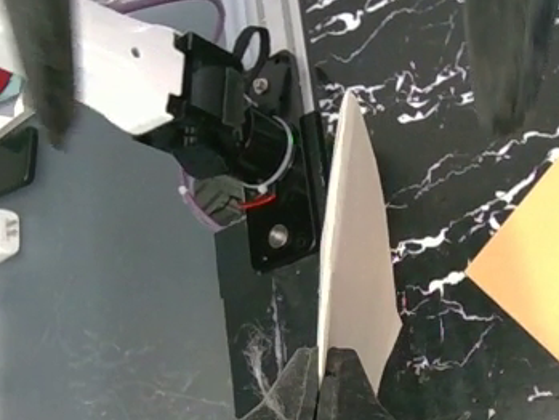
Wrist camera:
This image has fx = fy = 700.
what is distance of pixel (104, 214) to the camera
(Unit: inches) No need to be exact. around 30 in
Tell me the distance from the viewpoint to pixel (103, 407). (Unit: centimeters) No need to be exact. around 69 cm
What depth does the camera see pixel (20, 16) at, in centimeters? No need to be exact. around 11 cm
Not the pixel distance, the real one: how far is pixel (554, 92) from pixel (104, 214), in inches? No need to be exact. around 19 in
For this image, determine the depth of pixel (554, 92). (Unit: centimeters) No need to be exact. around 47 cm
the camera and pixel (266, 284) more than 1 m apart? nope
